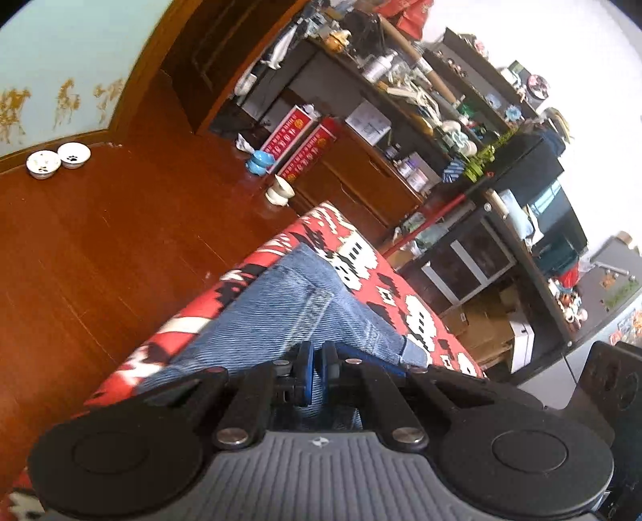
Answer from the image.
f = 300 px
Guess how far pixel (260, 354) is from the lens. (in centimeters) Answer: ~14.5cm
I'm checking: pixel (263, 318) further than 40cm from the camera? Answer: No
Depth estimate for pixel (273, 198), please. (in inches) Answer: ~54.8in
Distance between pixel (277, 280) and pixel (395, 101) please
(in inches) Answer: ~49.8in
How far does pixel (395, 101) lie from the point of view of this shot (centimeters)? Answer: ~111.8cm
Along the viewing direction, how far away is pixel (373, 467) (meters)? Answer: ~0.050m
